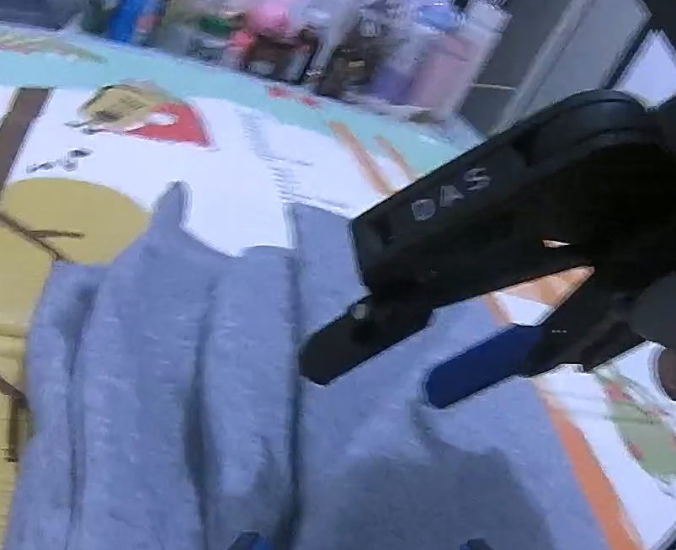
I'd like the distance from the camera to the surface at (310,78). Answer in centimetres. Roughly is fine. Roughly 96 cm from the viewpoint.
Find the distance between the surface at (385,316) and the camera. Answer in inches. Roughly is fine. Approximately 7 in.
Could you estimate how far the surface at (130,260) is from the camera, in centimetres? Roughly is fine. 28 cm, roughly.
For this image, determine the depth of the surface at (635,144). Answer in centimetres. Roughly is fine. Maybe 13 cm.
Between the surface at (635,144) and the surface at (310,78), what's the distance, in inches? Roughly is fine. Close to 35 in.
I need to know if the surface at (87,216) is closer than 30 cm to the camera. nope
